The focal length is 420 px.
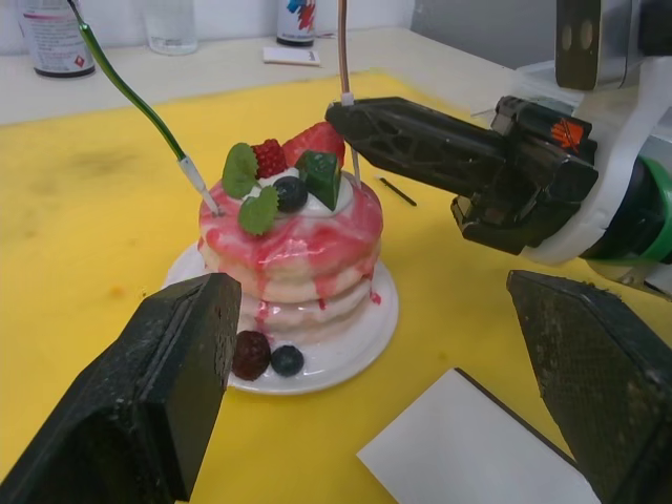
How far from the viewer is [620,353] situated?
0.064 m

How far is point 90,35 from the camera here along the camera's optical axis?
138 mm

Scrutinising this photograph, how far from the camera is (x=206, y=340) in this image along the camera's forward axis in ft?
0.240

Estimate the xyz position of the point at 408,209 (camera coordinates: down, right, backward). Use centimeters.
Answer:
(-3.2, 5.4, -30.9)

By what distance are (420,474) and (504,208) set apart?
11.2cm

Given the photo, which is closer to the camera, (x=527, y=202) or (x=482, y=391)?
(x=527, y=202)

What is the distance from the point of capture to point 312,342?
0.190 m

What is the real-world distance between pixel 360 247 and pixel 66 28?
47.0 cm

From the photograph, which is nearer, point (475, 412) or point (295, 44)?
point (475, 412)

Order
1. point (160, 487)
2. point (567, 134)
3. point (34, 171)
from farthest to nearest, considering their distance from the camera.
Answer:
point (34, 171) → point (567, 134) → point (160, 487)

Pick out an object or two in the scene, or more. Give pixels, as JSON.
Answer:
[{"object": "green candle", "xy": [141, 108]}]

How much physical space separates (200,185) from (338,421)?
0.118 m

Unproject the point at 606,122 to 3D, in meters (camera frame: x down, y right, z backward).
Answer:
(-0.047, 0.098, -0.148)

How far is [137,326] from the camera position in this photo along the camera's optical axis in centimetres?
6.9

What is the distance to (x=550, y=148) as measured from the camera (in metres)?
0.141

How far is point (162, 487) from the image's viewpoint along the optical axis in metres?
0.063

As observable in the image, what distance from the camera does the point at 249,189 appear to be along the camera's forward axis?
174mm

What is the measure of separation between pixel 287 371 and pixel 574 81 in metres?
0.161
